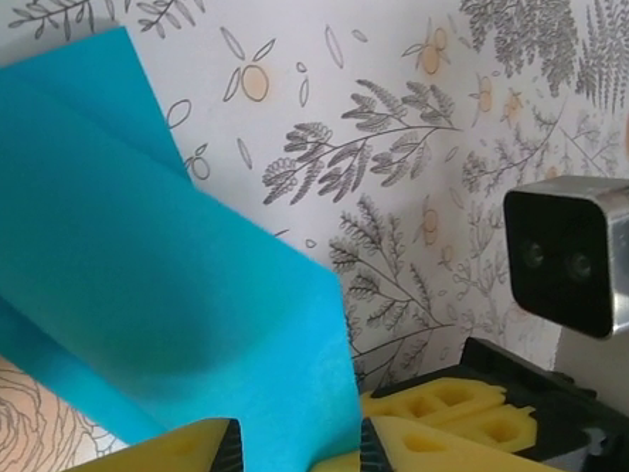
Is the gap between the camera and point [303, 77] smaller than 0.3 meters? yes
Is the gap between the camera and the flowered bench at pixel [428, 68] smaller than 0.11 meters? no
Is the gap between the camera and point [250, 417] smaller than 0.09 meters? no
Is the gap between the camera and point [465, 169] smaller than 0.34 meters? yes
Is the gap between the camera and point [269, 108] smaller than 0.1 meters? no
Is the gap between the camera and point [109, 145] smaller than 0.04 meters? no
